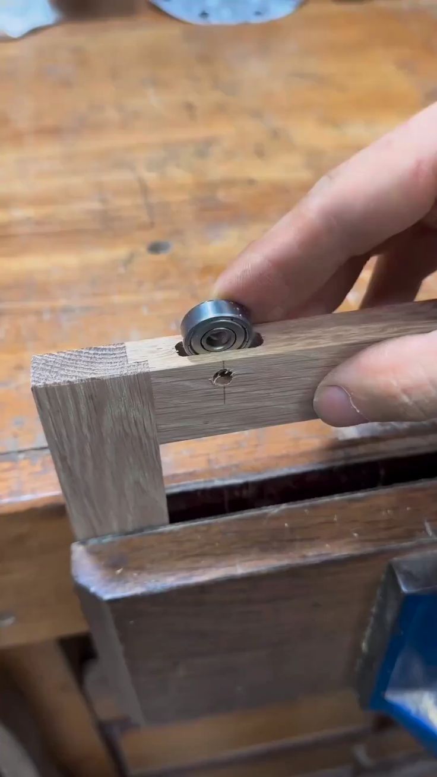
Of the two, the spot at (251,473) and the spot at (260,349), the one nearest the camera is the spot at (260,349).
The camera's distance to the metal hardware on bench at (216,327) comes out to 25.3 centimetres.
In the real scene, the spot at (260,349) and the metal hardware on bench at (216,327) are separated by 1.3 centimetres, point to point.
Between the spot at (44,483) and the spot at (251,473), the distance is 6.7 centimetres.
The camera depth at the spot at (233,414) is 26.9 centimetres.
